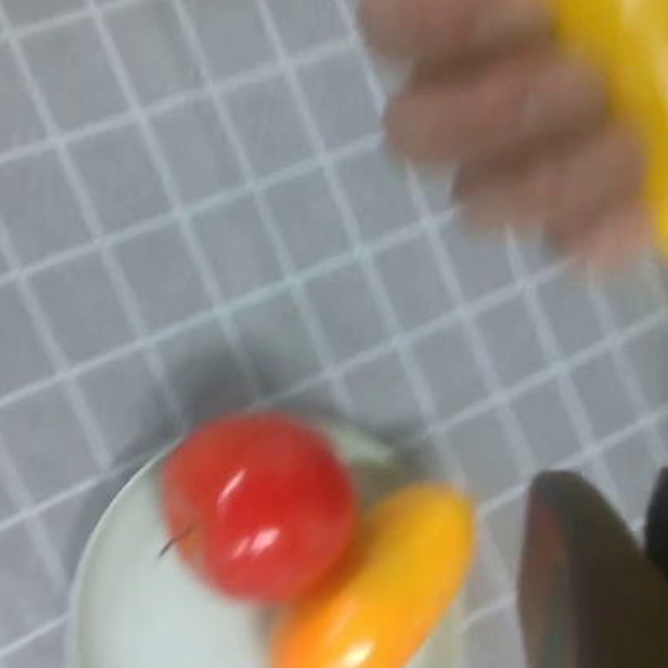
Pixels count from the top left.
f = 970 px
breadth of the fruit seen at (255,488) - 75 mm
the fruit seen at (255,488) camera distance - 390 mm
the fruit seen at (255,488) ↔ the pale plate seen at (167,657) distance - 103 mm
